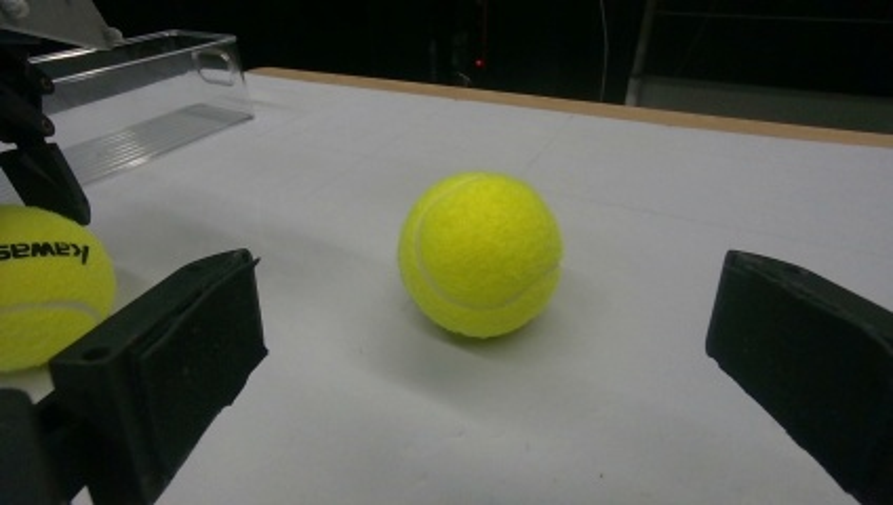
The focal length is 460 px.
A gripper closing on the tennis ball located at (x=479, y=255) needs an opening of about 2.4 inches.
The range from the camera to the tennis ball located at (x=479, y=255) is 6.1 inches.
